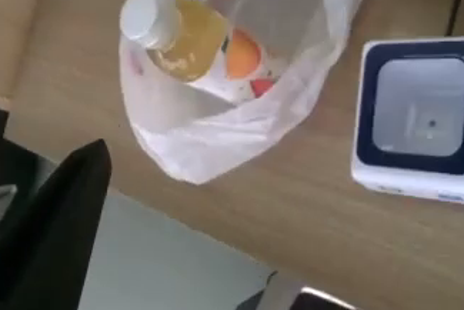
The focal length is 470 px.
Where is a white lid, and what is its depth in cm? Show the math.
Location: (149, 15)
Endpoints: (120, 19), (179, 19)
Span in the image = 179 - 120 = 59 px
Actual span ≈ 4.2 cm
Distance from the camera = focal length * actual span / span in the image = 470 * 4.2 / 59 = 33.5 cm
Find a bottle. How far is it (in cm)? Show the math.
Location: (203, 50)
Endpoints: (176, 77), (218, 13)
Span in the image = sqrt((218 - 176)^2 + (77 - 13)^2) = 77 px
Actual span ≈ 6.0 cm
Distance from the camera = focal length * actual span / span in the image = 470 * 6.0 / 77 = 36.6 cm
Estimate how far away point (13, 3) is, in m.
0.71
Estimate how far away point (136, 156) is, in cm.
56.1
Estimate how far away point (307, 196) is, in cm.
43.1
